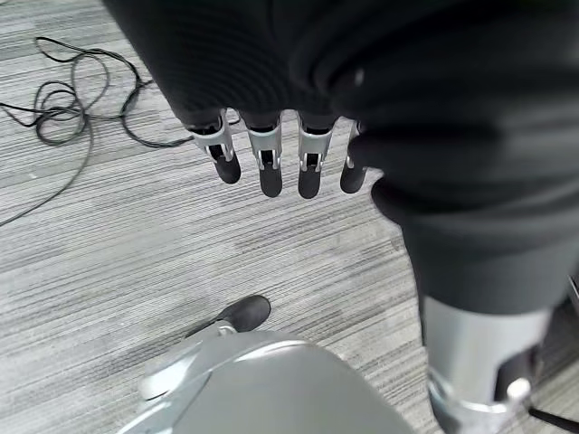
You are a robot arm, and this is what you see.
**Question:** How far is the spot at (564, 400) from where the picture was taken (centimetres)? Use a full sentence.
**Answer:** From the look of it, the spot at (564, 400) is 73.6 cm from the camera.

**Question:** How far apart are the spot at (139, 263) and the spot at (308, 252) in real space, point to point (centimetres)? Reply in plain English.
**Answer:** Straight-line distance, the spot at (139, 263) to the spot at (308, 252): 36.0 cm.

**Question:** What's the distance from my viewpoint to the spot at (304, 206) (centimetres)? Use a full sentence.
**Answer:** The depth of the spot at (304, 206) is 67.8 cm.

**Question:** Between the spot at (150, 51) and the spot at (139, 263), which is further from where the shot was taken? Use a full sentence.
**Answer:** Seen from the camera, of the spot at (139, 263) and the spot at (150, 51) the further one is the spot at (139, 263).

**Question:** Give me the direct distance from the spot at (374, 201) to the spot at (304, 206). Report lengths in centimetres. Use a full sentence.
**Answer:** Taking depth into account, the spot at (374, 201) and the spot at (304, 206) are 60.9 cm apart.

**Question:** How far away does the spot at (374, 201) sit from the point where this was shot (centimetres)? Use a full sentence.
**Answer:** From the lens, the spot at (374, 201) is about 7.2 cm away.

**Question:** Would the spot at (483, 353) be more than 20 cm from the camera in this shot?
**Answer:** nope

